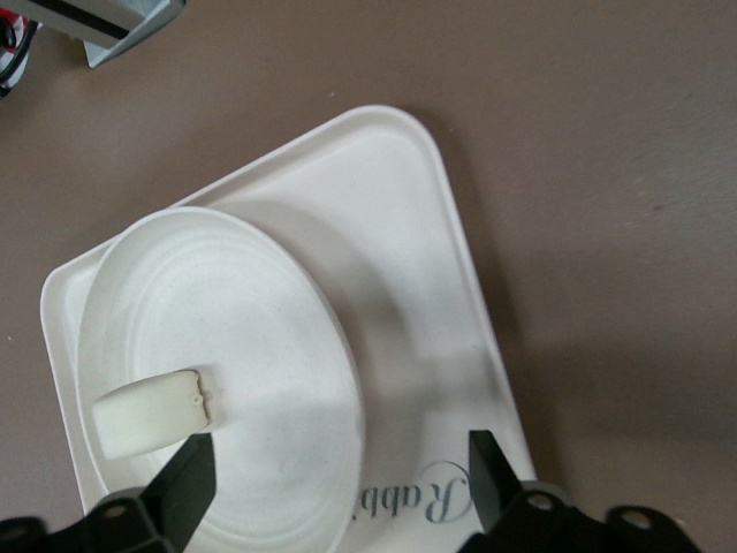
If this photo were cropped to just its right half, would most of the plate at pixel (230, 312) survive the crop?
Answer: no
If the robot was trying to centre the bun, did its aim overshoot to the left?
Answer: no
For someone standing in front of the camera and facing it, is the plate at pixel (230, 312) to their right or left?
Answer: right
